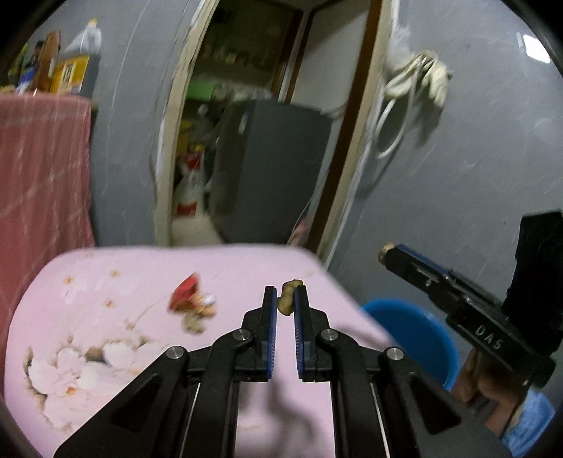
Q: Please determine how far apart point [204, 120] and point [305, 103] are. Measure in centimetres. Reply in plain English.
A: Close to 75.4 centimeters.
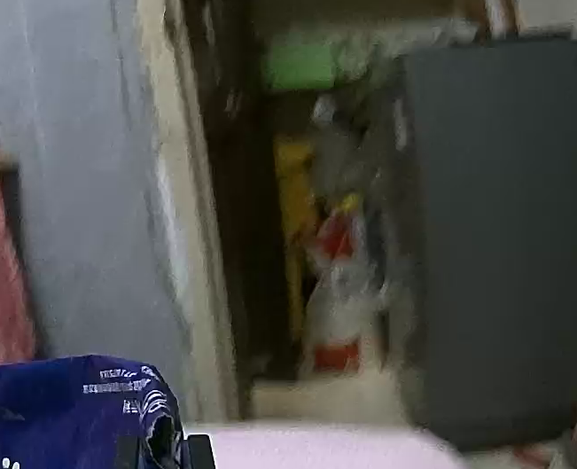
Q: Please determine how far apart point [234, 98] and point [252, 56] are. Measure in centimetres. Reply in plain English.
A: Close to 16.7 centimeters.
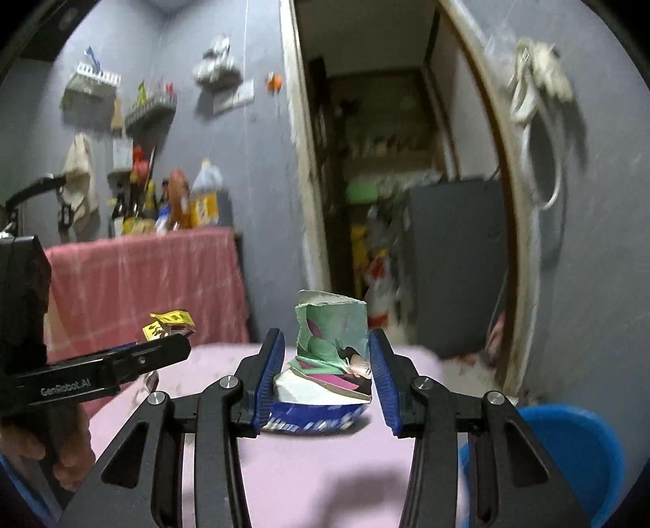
Q: Please determine how far apart point [123, 307] and point [221, 200] are. Measure in centimetres. Reply in plain English.
A: Close to 48.6 centimeters.
